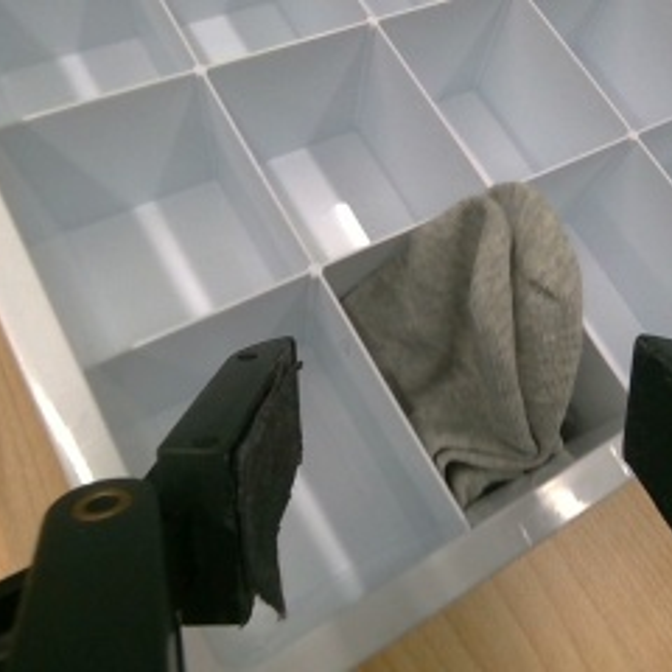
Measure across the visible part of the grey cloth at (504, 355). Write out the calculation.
True size ≈ 7.2 cm
Endpoints: (426, 222), (559, 448)
Size in the image = √((559 − 426)² + (448 − 222)²) = 262 px
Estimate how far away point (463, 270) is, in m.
0.172
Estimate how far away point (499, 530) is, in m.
0.123
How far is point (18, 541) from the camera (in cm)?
17.4
